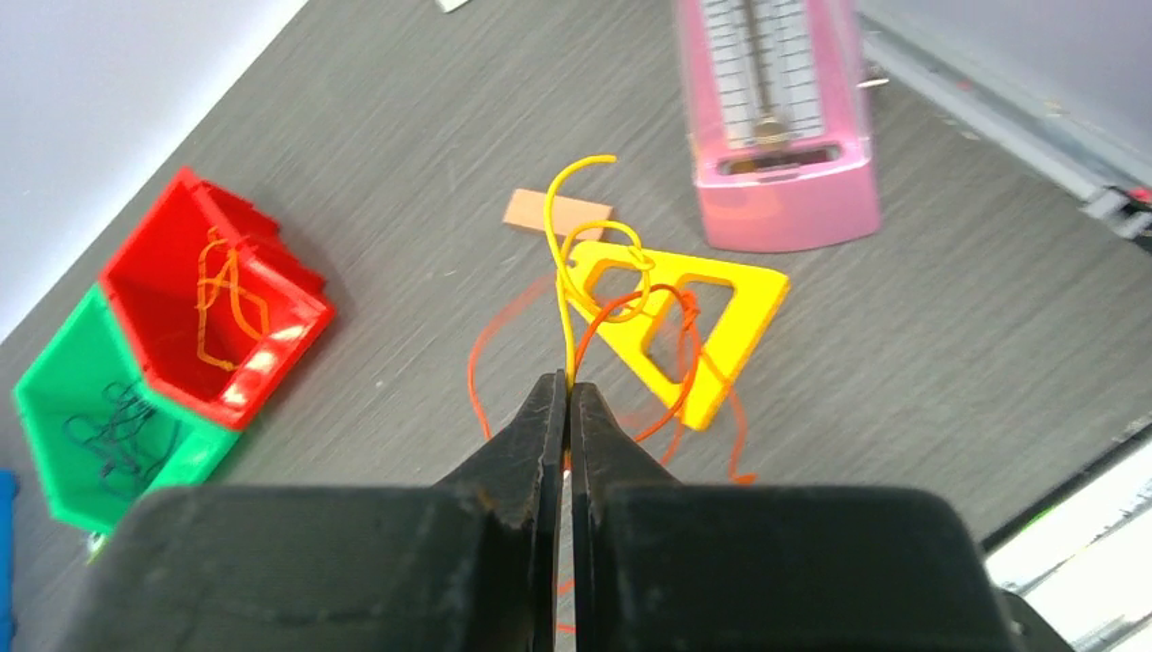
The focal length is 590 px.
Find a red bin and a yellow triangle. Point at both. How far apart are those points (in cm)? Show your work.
Red bin: at (222, 309), depth ≈ 50.0 cm
Yellow triangle: at (757, 284), depth ≈ 31.8 cm
Gap across the image ≈ 40.3 cm
Depth gap = 50.0 - 31.8 = 18.2 cm
Total distance = √(gap across the image² + depth gap²) = √(40.3² + 18.2²) = 44.2 cm
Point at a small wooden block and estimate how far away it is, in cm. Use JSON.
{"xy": [578, 211], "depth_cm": 37.9}
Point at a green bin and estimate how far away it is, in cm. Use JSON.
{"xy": [117, 442], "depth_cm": 49.2}
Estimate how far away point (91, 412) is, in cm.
50.3
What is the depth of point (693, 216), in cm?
36.0
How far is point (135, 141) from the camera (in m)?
0.622
